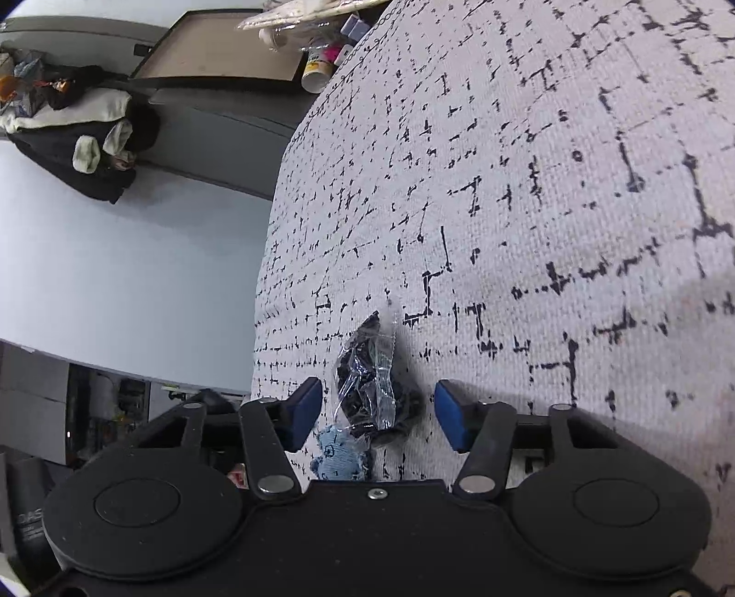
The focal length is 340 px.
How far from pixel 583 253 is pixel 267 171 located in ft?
4.857

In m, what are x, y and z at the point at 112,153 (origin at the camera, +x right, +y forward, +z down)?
(-0.900, 0.820, -0.509)

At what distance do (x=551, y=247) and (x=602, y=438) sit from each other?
69 mm

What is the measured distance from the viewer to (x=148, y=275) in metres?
1.159

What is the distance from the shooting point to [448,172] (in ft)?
0.585

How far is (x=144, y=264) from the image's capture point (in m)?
1.156

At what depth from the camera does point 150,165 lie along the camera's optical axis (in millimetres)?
1209

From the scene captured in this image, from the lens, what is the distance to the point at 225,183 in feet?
4.659

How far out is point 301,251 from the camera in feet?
1.243

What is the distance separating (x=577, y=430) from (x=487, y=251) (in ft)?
0.285

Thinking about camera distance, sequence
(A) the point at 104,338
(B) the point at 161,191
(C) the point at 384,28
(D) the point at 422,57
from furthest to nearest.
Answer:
(B) the point at 161,191 → (A) the point at 104,338 → (C) the point at 384,28 → (D) the point at 422,57

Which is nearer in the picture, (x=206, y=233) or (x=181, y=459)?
(x=181, y=459)

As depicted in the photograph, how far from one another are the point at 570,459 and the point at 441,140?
0.185 meters

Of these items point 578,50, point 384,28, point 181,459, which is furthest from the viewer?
point 384,28

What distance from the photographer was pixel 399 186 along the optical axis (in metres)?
0.220

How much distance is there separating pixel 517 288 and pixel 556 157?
0.055 metres

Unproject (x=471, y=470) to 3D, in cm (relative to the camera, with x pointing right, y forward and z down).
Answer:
(1.9, 6.2, 3.3)

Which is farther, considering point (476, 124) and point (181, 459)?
point (476, 124)

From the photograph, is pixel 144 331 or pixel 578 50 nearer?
pixel 578 50

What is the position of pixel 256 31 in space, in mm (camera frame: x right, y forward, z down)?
(-298, 604, -663)

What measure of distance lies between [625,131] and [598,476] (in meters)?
0.108

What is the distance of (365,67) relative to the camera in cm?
33.4

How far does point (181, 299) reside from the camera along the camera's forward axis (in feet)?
4.029
